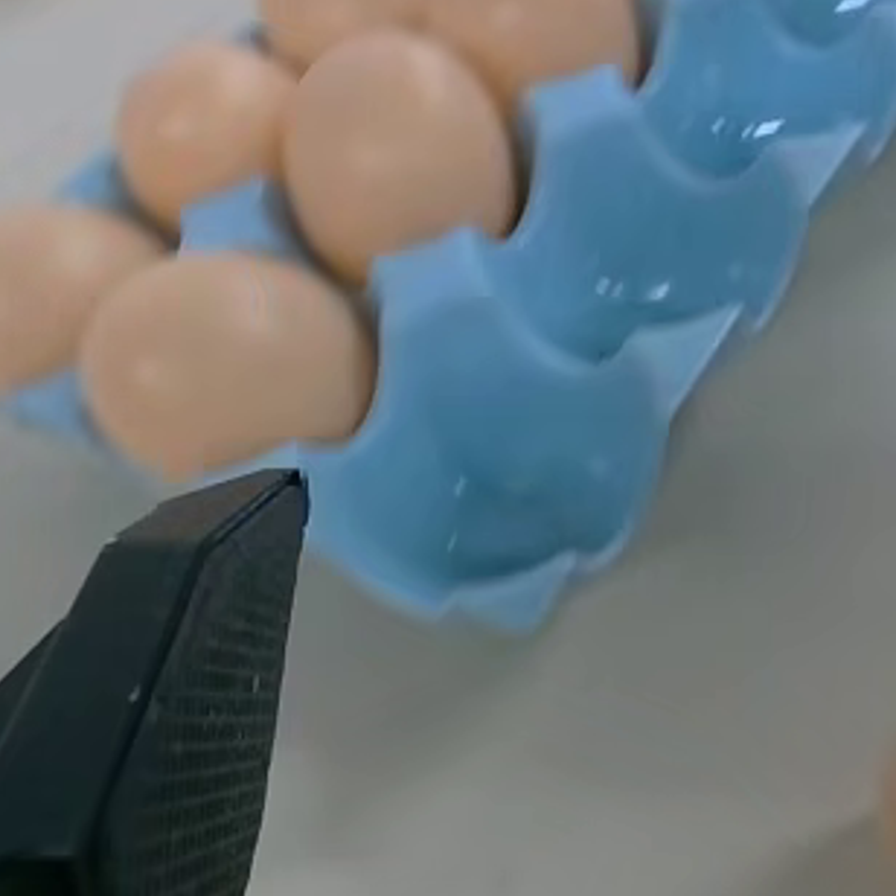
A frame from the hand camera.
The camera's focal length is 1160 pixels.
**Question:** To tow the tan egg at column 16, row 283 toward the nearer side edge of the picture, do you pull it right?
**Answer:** no

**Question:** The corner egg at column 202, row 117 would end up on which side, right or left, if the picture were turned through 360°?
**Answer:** left

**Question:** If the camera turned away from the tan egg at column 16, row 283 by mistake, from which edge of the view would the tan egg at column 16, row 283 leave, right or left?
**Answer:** left

